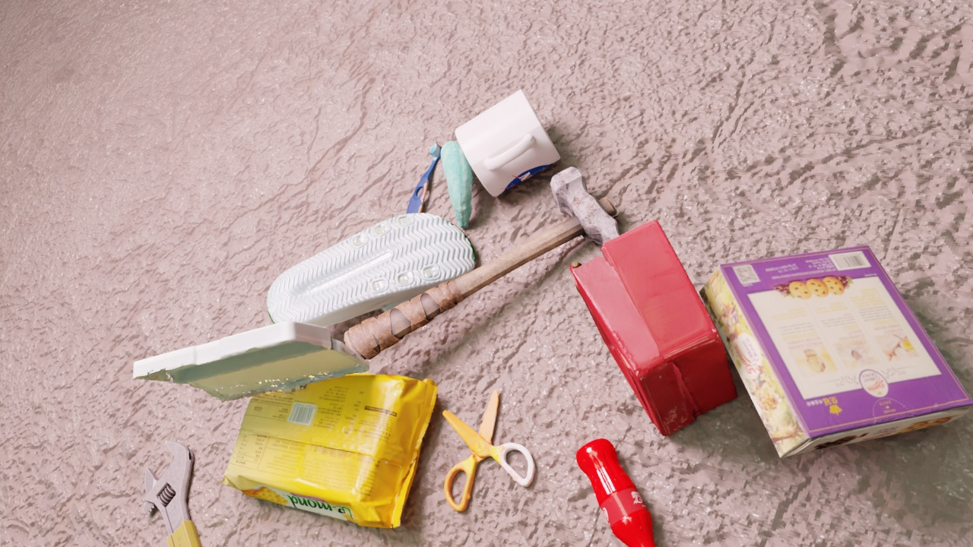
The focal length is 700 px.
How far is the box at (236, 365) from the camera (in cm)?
70.2
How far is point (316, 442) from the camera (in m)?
0.72
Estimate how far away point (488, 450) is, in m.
0.69
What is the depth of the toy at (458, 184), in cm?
83.5
